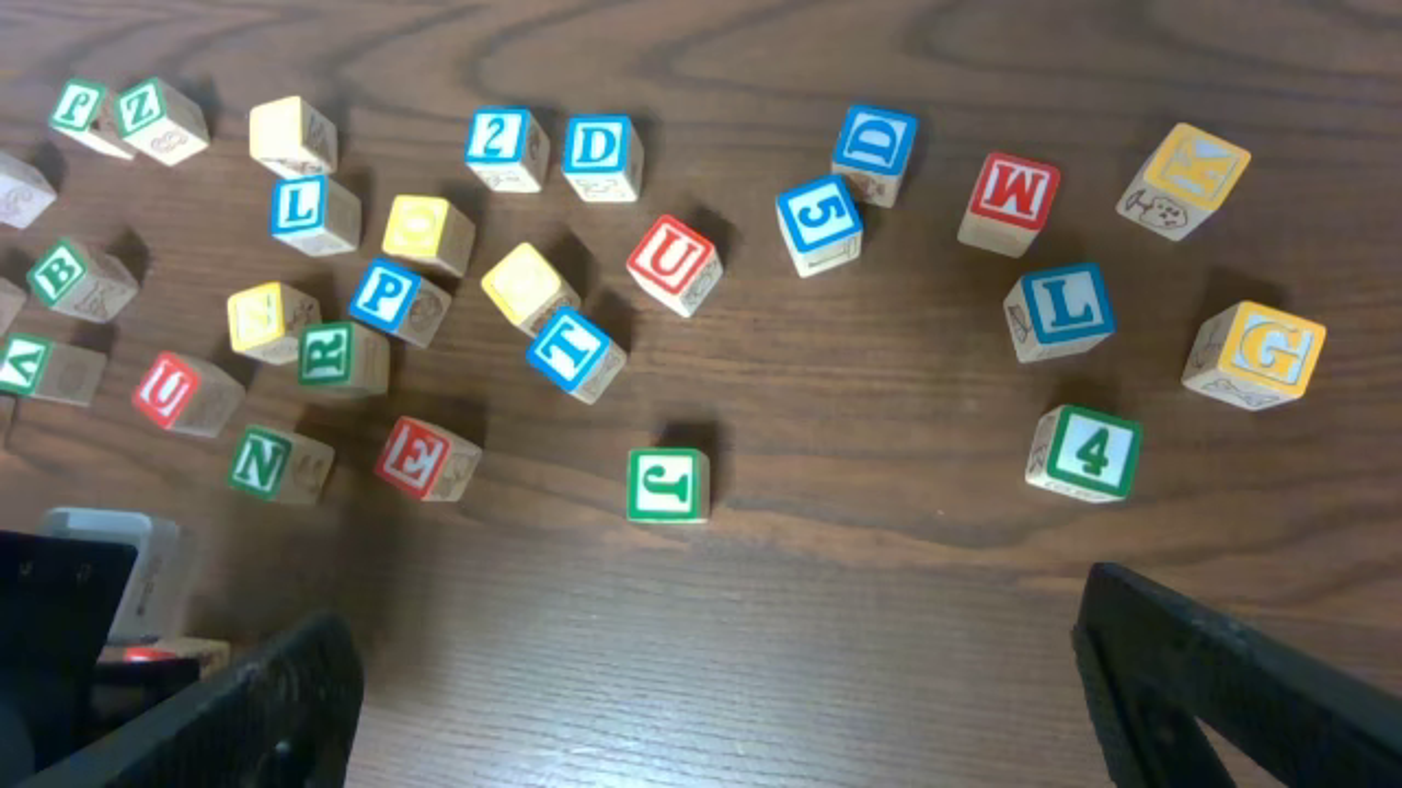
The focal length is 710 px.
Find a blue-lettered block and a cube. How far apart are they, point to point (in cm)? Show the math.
Blue-lettered block: pixel (1059, 314), depth ≈ 28.1 cm
Cube: pixel (1083, 460), depth ≈ 26.9 cm
Gap across the image ≈ 5.7 cm
Depth gap = 28.1 − 26.9 = 1.2 cm
Straight-line distance = √(gap across the image² + depth gap²) = √(5.7² + 1.2²) = 5.8 cm
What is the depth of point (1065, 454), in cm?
27.1
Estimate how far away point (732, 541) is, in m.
0.32
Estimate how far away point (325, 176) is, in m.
0.36
